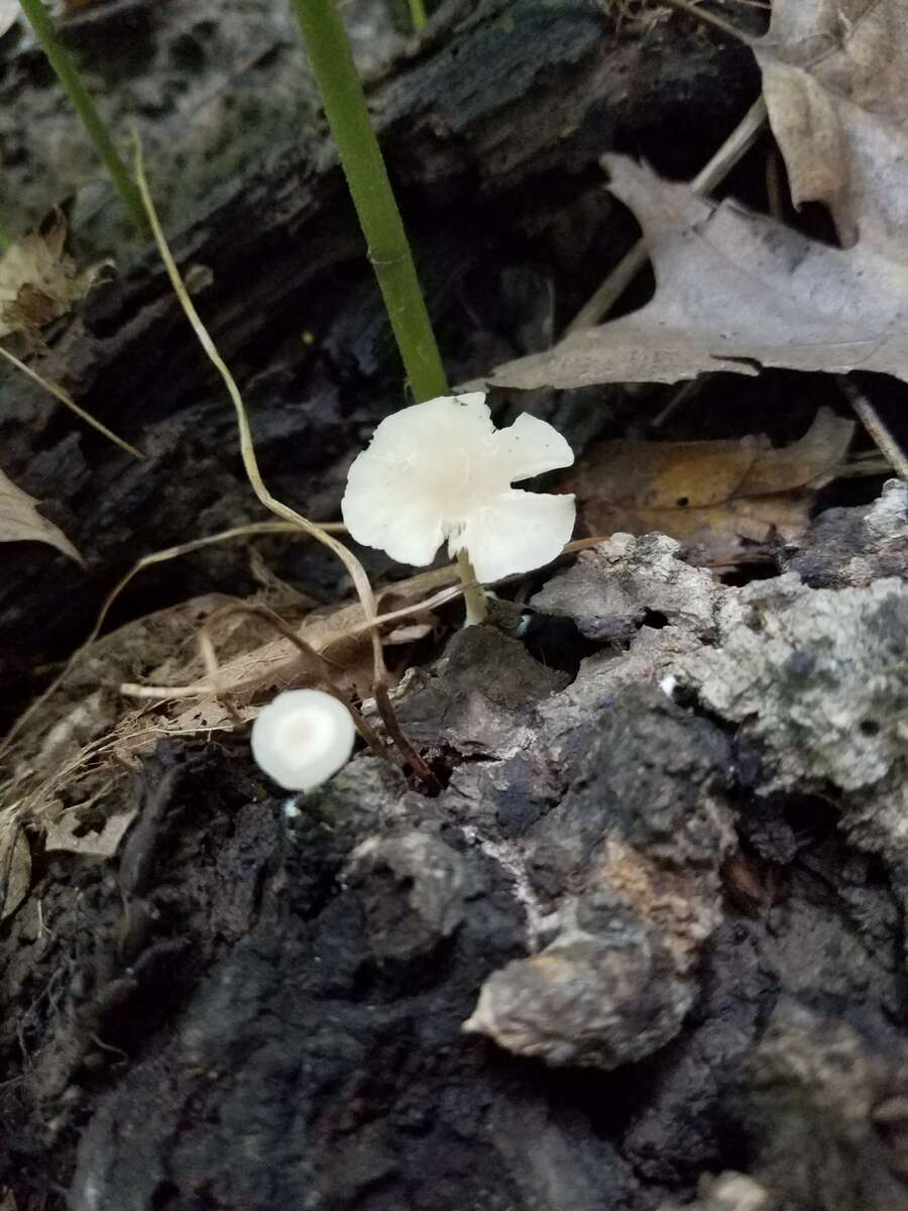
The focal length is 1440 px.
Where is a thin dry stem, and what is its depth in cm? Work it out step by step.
Location: (246, 432)
Endpoints: (134, 161), (381, 679)
Size in pixels = sqrt((381 - 134)^2 + (679 - 161)^2) = 574 px
Physical size: about 5.5 cm
Distance = focal length * physical size / size in pixels = 1440 * 5.5 / 574 = 13.8 cm
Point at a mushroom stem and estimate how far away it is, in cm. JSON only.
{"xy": [471, 589], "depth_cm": 13.7}
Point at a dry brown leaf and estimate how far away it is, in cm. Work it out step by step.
Location: (710, 485)
Endpoints: (580, 501), (834, 471)
Size in pixels = sqrt((834 - 580)^2 + (501 - 471)^2) = 256 px
Physical size: about 2.6 cm
Distance = focal length * physical size / size in pixels = 1440 * 2.6 / 256 = 14.6 cm
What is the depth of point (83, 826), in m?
0.13
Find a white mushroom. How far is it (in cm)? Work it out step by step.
Location: (460, 488)
Endpoints: (349, 473), (571, 501)
Size in pixels = sqrt((571 - 349)^2 + (501 - 473)^2) = 224 px
Physical size: about 2.1 cm
Distance = focal length * physical size / size in pixels = 1440 * 2.1 / 224 = 13.5 cm
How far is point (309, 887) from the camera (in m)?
0.11
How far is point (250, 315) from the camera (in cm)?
15.7
